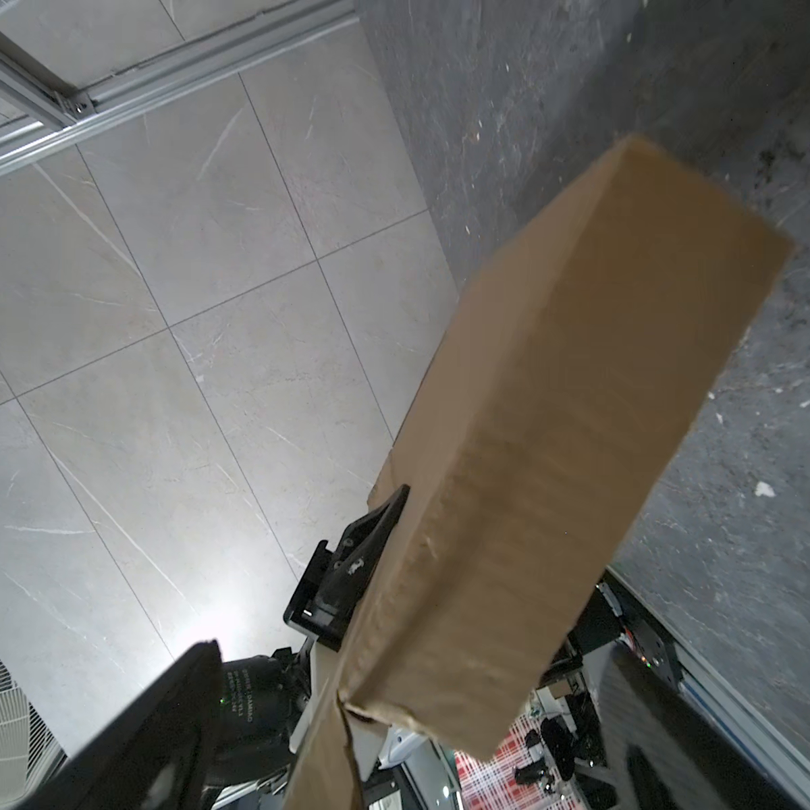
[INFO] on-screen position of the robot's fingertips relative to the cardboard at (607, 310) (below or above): below
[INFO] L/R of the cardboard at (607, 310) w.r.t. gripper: right
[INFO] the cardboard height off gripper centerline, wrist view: 2.2 inches up
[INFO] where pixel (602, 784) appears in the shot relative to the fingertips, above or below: below
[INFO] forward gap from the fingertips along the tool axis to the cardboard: 2.0 inches
